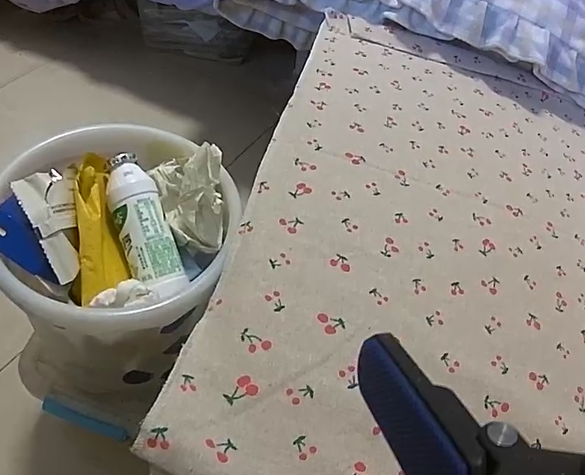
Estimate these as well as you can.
<question>How far is it from the yellow wrapper @ column 95, row 233 over to the spot at column 423, row 402? Give it in cm.</question>
<answer>Measured in 3D, the distance from the yellow wrapper @ column 95, row 233 to the spot at column 423, row 402 is 24.5 centimetres.</answer>
<question>What distance is the yellow wrapper @ column 95, row 233 from the camera at? Give it in cm.</question>
<answer>The camera sees the yellow wrapper @ column 95, row 233 at a depth of 27.6 centimetres.</answer>
<question>Say whether the spot at column 548, row 260 sits closer to the lens than the spot at column 423, row 402 does.</question>
<answer>No</answer>
<question>Compute the depth of the spot at column 493, row 310 in camera coordinates. Give it in cm.</question>
<answer>The depth of the spot at column 493, row 310 is 29.2 centimetres.</answer>
<question>What's the camera depth reading for the spot at column 204, row 55? Give it in cm.</question>
<answer>The camera is separated from the spot at column 204, row 55 by 103.7 centimetres.</answer>
<question>Of the spot at column 450, row 449 and the spot at column 82, row 315, which has the smaller depth?</question>
<answer>Of the spot at column 450, row 449 and the spot at column 82, row 315, the lower depth value goes to the spot at column 450, row 449.</answer>
<question>Please tell me the depth of the spot at column 311, row 427 as seen from the camera. Give it in cm.</question>
<answer>In this image, the depth of the spot at column 311, row 427 is roughly 21.7 centimetres.</answer>
